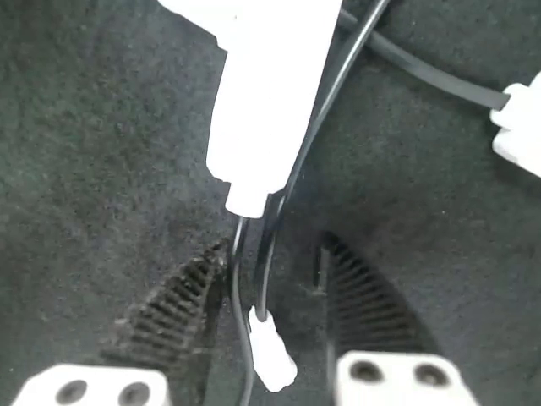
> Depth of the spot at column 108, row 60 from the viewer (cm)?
11.5 cm
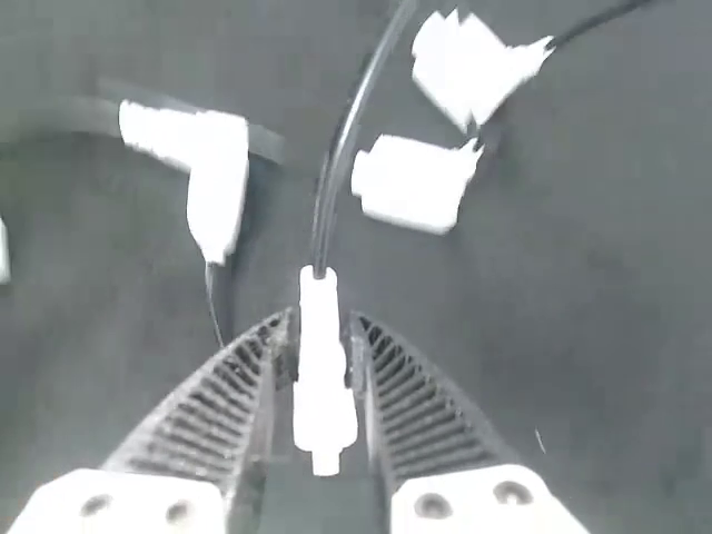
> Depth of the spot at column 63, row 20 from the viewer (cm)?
25.5 cm
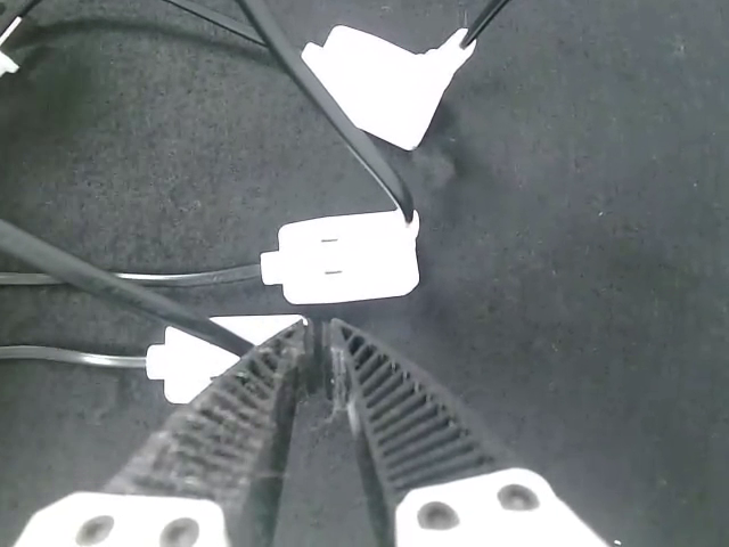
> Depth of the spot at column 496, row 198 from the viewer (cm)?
20.5 cm
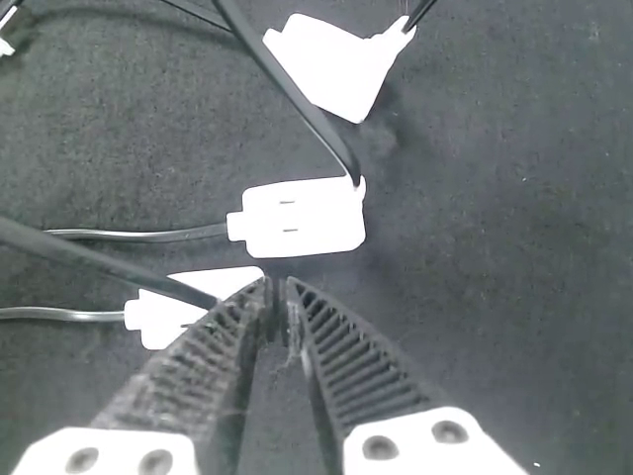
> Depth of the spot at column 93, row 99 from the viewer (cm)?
19.9 cm
